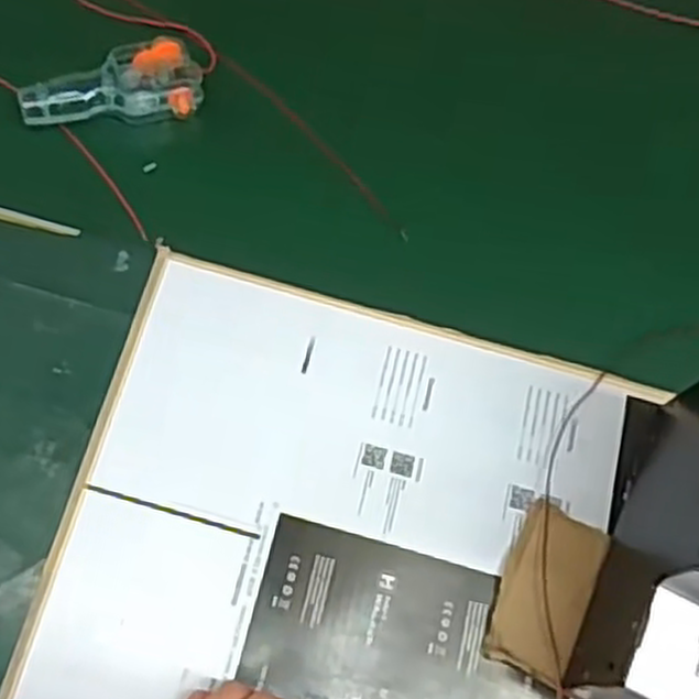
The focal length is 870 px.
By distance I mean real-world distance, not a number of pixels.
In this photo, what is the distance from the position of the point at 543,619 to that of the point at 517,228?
1.611 feet

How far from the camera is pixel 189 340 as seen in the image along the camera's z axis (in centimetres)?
53.4

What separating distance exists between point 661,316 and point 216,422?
0.51 metres

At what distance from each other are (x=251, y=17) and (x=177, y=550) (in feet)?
2.02

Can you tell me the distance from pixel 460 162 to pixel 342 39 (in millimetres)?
176

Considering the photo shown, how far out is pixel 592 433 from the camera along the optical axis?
55.7 centimetres

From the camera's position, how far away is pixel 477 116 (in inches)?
35.36

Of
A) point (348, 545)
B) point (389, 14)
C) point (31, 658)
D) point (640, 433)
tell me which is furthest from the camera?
point (389, 14)

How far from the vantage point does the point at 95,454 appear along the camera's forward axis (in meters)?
0.50

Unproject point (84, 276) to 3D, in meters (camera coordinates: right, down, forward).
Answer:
(-0.172, -0.047, 0.543)

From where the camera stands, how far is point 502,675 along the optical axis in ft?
1.63

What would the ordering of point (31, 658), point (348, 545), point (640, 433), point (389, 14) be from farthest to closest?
point (389, 14), point (640, 433), point (348, 545), point (31, 658)

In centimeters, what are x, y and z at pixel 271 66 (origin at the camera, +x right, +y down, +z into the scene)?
(-8.7, -29.9, 92.0)

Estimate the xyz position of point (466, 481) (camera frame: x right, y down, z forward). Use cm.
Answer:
(6.8, 8.0, 53.0)

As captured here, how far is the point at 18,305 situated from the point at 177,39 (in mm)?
232

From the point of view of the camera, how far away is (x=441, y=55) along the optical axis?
0.89 meters

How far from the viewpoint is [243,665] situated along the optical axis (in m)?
0.47

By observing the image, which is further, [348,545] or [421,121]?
[421,121]

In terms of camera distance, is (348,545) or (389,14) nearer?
(348,545)

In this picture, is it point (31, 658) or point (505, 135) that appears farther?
point (505, 135)

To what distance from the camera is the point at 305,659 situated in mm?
480

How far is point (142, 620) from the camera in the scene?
471mm

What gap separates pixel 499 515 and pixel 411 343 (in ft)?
0.39
